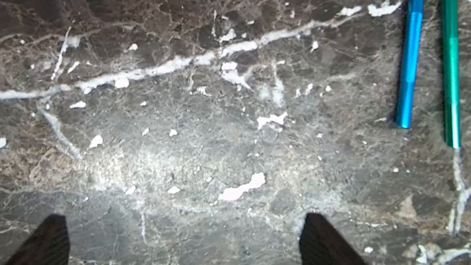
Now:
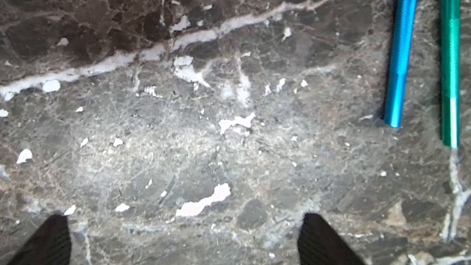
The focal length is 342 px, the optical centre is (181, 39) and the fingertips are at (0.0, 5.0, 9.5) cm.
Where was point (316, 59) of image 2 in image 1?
[338, 68]
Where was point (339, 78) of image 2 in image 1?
[358, 85]
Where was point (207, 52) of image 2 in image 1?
[249, 59]
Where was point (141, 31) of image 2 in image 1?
[196, 40]
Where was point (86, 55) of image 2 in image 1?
[151, 58]
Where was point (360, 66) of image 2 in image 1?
[375, 76]
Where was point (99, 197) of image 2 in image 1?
[155, 180]
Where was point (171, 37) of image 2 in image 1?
[220, 46]
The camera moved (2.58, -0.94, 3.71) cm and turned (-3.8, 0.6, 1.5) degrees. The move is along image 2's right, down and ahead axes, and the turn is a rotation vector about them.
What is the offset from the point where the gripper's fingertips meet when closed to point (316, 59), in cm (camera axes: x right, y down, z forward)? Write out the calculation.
Same point in image 1: (338, 68)
Lens distortion: small
Without the rotation = (338, 68) rotated by (3.8, -0.6, -1.5) degrees = (334, 41)
Parallax in x = 334 - 316 = 18 px
Pixels from centre = 334 - 181 = 153 px
Depth = (focal length * move right - pixels from centre * move ahead) / parallax = (342 * 2.58 - 153 * 3.71) / 18 = (882.36 - 567.63) / 18 = 314.73 / 18 = 17.5 cm
Right of the camera = (x - centre x) * depth / focal length = (316 - 181) * 17.5 / 342 = 6.9 cm
Down from the camera = (y - centre y) * depth / focal length = (59 - 39) * 17.5 / 342 = 1.0 cm
From the fingertips = (right, down, depth) - fingertips = (6.9, 1.0, 17.5) - (0.0, 5.0, 9.5) = (6.9, -4.0, 8.0) cm
Between the fingers? no
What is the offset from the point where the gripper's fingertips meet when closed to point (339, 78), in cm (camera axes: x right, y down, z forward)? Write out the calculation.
Same point in image 1: (358, 85)
Lens distortion: small
Without the rotation = (358, 85) rotated by (3.8, -0.6, -1.5) degrees = (353, 57)
Parallax in y = 57 - 78 = -21 px
Pixels from centre = 57 - 39 = 18 px
Depth = (focal length * move down - pixels from centre * move ahead) / parallax = (342 * (-0.94) - 18 * 3.71) / (-21) = (-321.48 - 66.78) / (-21) = -388.26 / (-21) = 18.5 cm
Right of the camera = (x - centre x) * depth / focal length = (339 - 181) * 18.5 / 342 = 8.5 cm
Down from the camera = (y - centre y) * depth / focal length = (78 - 39) * 18.5 / 342 = 2.1 cm
From the fingertips = (right, down, depth) - fingertips = (8.5, 2.1, 18.5) - (0.0, 5.0, 9.5) = (8.5, -2.9, 9.0) cm
Between the fingers? no
